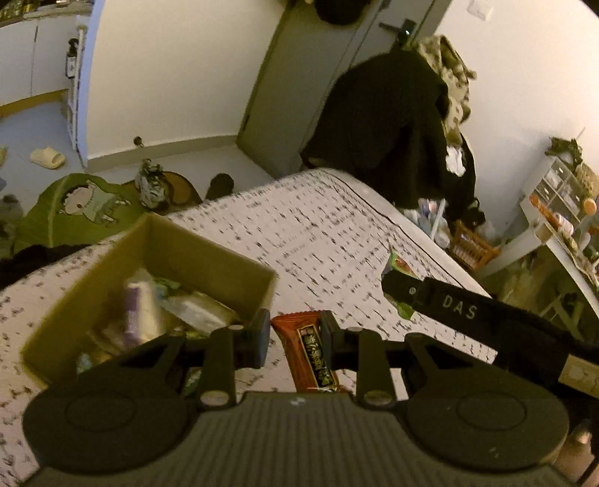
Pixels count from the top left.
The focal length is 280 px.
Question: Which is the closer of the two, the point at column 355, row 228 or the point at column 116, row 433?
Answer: the point at column 116, row 433

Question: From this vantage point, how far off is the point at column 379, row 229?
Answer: about 567 millimeters

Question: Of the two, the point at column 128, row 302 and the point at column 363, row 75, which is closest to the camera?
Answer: the point at column 128, row 302

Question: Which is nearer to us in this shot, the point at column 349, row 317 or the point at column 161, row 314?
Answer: the point at column 161, row 314

